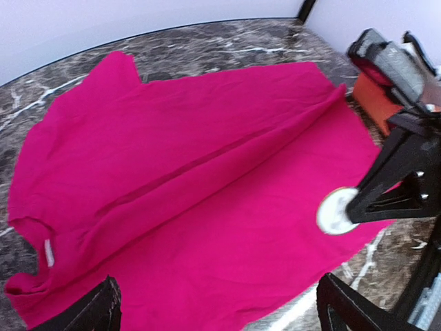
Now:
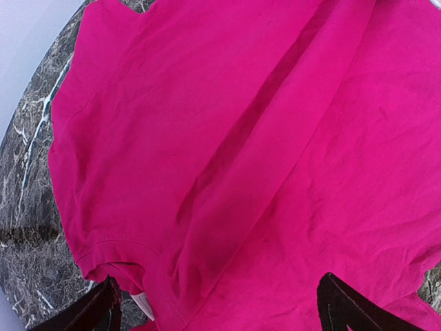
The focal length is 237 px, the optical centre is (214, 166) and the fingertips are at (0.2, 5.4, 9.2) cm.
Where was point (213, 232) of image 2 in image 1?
[110, 230]
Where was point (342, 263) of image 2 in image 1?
[185, 287]
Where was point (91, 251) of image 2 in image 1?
[25, 206]
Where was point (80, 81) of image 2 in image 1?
[81, 98]
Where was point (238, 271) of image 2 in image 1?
[118, 261]
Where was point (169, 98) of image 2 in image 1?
[129, 145]
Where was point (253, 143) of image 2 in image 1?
[154, 192]
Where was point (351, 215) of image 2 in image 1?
[201, 260]
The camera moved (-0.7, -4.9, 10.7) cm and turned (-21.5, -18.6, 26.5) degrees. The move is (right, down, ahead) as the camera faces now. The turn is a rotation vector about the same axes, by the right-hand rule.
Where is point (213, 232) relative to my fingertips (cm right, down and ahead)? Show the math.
In image 1: (110, 230)
Lens distortion: too large to triangulate
Depth ≈ 14.9 cm
Right of the camera ≈ -0.1 cm
Down from the camera ≈ 4.3 cm
Offset = (right, down, depth) - fingertips = (-0.1, 4.3, 14.9) - (0.2, 5.4, 9.2) = (-0.3, -1.1, 5.7) cm
Would the fingertips close on that exact spot? no
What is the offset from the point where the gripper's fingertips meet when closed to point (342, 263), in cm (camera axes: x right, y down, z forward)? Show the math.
In image 1: (185, 287)
Lens distortion: significant, but it mostly cancels in the depth
Without the rotation = (185, 287) rotated by (21.5, 18.6, -26.5) degrees = (294, 177)
Disparity in y = 177 - 263 = -86 px
Pixels from centre = 177 - 166 = 11 px
Depth = (focal length · move down - pixels from centre · move ahead) / disparity = (237 · (-4.9) - 11 · 10.7) / (-86) = (-1161.3 - 117.7) / (-86) = -1279 / (-86) = 14.9 cm
Right of the camera ≈ 9.6 cm
Down from the camera ≈ 7.3 cm
Offset = (right, down, depth) - fingertips = (9.6, 7.3, 14.9) - (0.2, 5.4, 9.2) = (9.4, 1.9, 5.7) cm
Would the fingertips close on that exact spot? no
